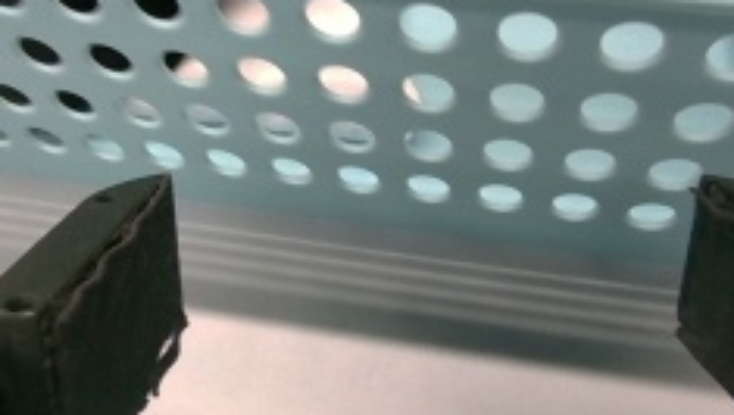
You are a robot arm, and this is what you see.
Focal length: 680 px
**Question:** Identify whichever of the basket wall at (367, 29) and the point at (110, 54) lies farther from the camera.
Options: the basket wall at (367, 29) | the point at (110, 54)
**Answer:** the point at (110, 54)

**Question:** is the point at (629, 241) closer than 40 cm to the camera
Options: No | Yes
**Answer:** Yes

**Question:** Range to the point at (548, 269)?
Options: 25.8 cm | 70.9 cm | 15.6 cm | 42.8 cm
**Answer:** 15.6 cm

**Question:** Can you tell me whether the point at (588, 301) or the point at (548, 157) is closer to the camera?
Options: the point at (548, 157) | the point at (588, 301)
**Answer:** the point at (548, 157)

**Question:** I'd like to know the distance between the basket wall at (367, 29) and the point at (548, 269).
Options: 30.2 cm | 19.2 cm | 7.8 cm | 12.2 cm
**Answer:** 7.8 cm

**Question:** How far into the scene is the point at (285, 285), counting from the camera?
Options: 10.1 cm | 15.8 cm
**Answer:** 15.8 cm

